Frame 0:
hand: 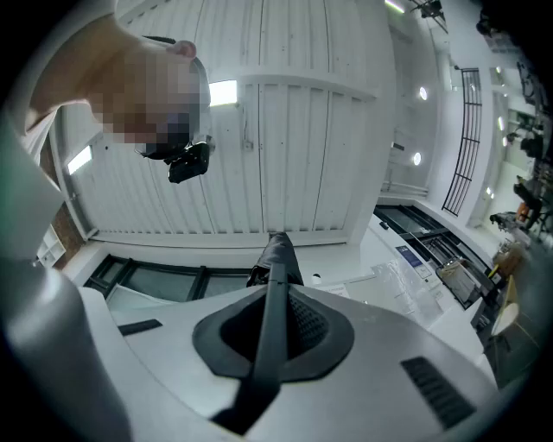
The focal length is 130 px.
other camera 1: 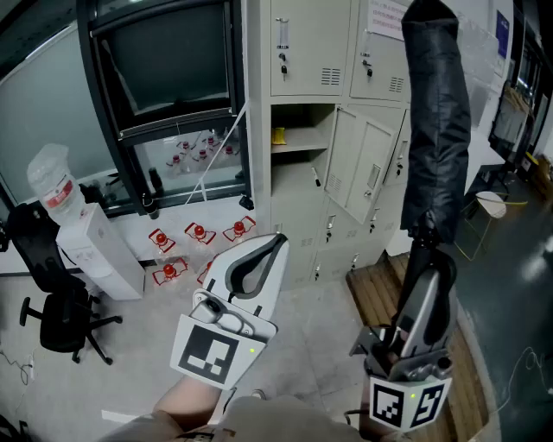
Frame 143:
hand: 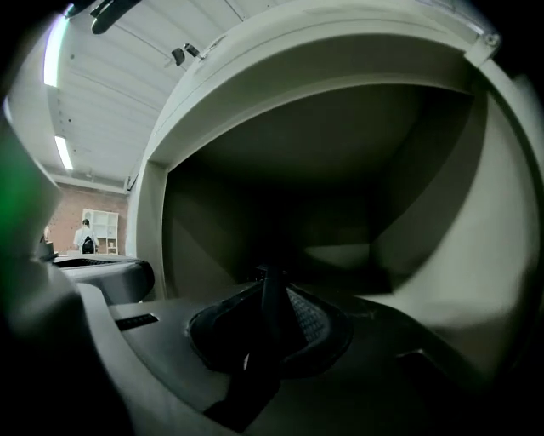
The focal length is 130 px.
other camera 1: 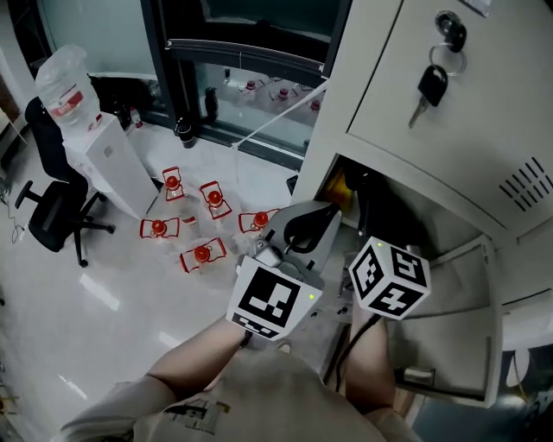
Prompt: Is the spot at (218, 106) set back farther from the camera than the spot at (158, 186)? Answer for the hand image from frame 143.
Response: no

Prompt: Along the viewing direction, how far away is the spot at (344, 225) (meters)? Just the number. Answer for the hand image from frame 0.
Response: 1.85

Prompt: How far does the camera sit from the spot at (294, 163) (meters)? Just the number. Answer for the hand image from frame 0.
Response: 1.40

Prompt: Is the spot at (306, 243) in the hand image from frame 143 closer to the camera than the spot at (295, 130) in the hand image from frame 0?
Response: yes

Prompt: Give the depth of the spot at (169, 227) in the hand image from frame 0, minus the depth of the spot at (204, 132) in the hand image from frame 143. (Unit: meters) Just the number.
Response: 1.62

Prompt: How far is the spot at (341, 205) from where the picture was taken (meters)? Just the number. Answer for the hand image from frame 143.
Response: 0.37

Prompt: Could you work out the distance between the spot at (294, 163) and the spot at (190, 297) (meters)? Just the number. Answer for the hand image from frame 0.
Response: 2.02

